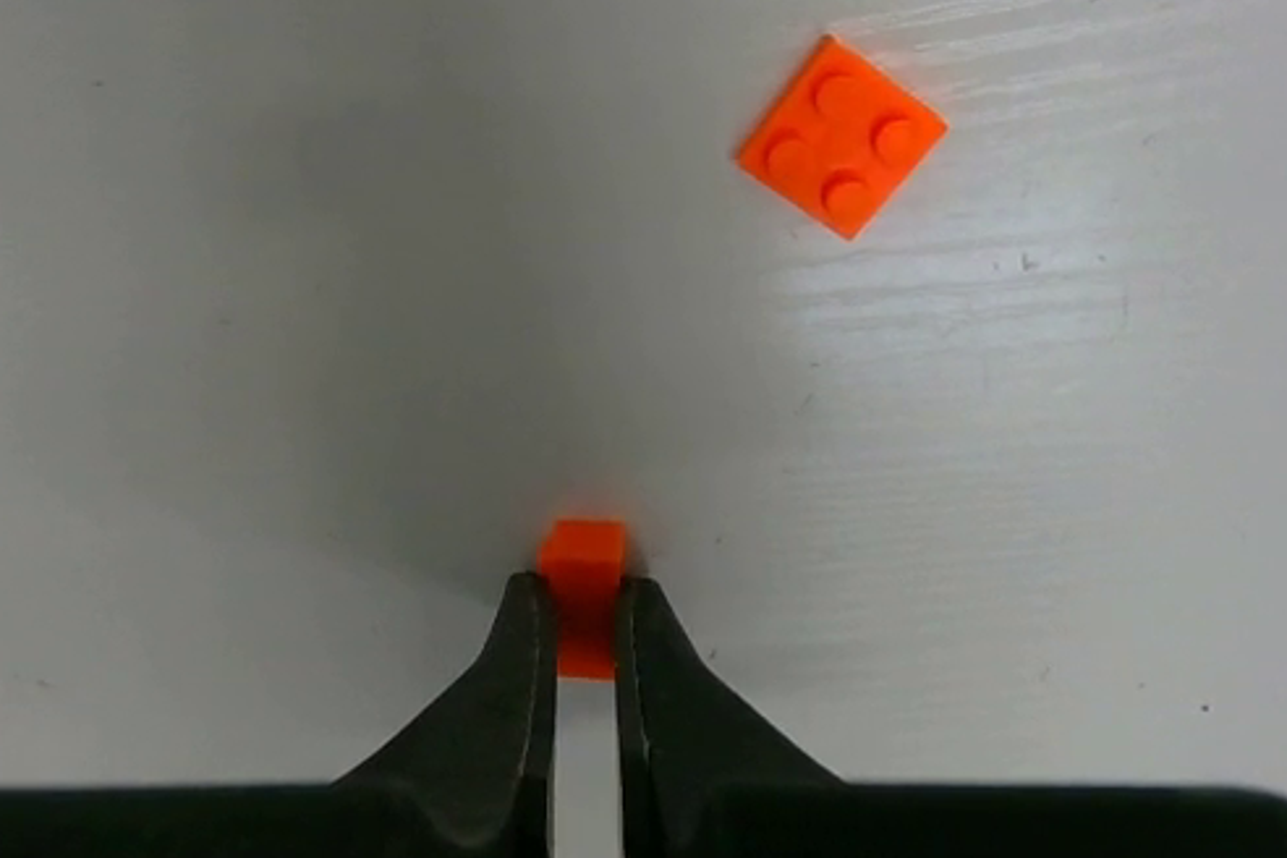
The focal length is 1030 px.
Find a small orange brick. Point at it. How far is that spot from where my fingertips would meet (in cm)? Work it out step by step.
Where the fingertips would meet: pixel (588, 594), depth ≈ 14.9 cm
Small orange brick: pixel (840, 142), depth ≈ 10.9 cm
Ahead = object depth − fingertip depth = 10.9 − 14.9 = -4.0 cm
Right of the fingertips ≈ 2.8 cm
Down from the fingertips ≈ -5.4 cm
Straight-line distance = √(ahead² + right² + down²) = √((-4.0)² + 2.8² + (-5.4)²) = 7.3 cm
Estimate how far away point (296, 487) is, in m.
0.140
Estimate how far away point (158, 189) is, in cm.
11.5
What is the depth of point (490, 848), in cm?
6.2
